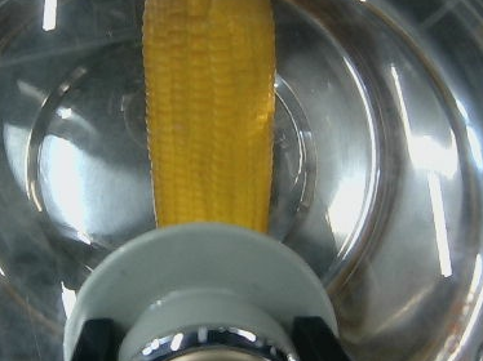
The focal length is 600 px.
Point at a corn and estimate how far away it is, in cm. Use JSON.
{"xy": [208, 22], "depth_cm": 20.9}
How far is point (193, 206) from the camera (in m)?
0.228
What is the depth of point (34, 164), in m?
0.286
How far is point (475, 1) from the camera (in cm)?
17.3
